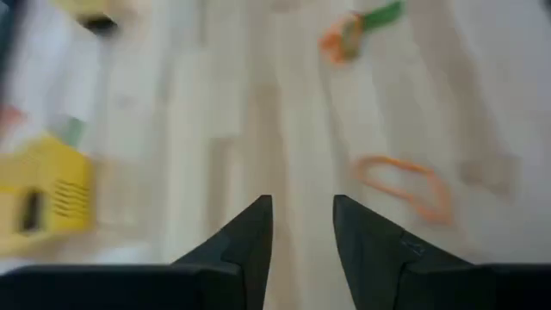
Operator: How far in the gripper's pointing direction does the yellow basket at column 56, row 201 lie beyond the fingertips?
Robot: 0.151 metres.
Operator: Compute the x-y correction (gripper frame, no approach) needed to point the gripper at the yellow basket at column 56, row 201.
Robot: Left 0.236 metres, then down 0.082 metres.
